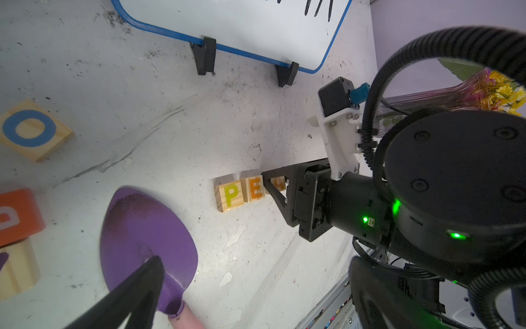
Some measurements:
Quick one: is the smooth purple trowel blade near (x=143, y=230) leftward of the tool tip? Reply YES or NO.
YES

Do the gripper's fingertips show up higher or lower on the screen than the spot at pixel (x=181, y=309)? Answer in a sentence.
In the 2D image, the gripper's fingertips appear higher than the spot at pixel (x=181, y=309).

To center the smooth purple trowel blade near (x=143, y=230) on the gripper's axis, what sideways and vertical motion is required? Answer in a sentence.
The sideways and vertical offset from the gripper's axis to the smooth purple trowel blade near (x=143, y=230) is 10.0cm left and 3.3cm down.

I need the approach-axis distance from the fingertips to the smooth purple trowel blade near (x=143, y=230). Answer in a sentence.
Projected onto the approach axis, the distance from the fingertips to the smooth purple trowel blade near (x=143, y=230) comes to 5.5cm.

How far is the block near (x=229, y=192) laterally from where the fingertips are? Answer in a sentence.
In the left-right direction, the block near (x=229, y=192) is displaced from the claw by 3.5cm left.

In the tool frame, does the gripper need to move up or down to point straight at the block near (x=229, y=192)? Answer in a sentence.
In the end effector's frame, pointing straight at the block near (x=229, y=192) requires the gripper to move down.

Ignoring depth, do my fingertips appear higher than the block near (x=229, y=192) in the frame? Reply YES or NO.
NO.

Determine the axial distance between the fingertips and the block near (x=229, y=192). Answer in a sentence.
The forward distance from the fingertips along the gripper's pointing direction to the block near (x=229, y=192) is 11.7cm.

